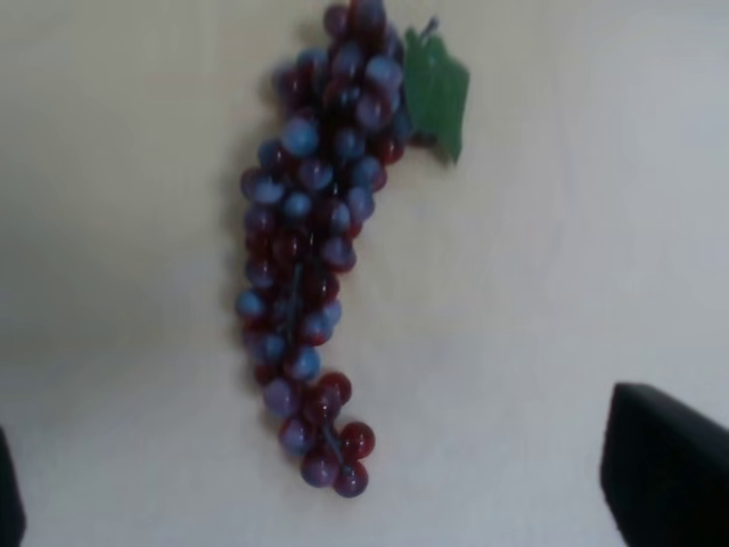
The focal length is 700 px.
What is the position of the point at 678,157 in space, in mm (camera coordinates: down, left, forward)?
(-73, -172, 395)

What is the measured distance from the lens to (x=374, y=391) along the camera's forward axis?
358mm

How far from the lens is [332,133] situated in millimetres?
336

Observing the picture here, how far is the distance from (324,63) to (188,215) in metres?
0.10

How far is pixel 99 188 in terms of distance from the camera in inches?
14.48

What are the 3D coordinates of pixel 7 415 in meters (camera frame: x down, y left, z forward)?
(0.062, 0.176, 0.342)

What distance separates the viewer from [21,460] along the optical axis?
0.34 meters

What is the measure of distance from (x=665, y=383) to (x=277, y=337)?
0.20 m

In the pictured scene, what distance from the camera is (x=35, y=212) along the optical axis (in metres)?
0.36

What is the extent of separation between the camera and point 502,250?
0.38 m

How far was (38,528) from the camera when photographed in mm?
334

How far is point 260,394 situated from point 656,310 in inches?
8.43

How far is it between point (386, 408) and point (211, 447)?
8.9 cm

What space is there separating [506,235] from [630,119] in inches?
3.97

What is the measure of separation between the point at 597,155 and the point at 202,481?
27.2cm

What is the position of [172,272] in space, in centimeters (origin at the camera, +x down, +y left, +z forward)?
(-0.8, 10.3, 36.2)

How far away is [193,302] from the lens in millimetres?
360

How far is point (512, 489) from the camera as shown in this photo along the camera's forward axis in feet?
1.16
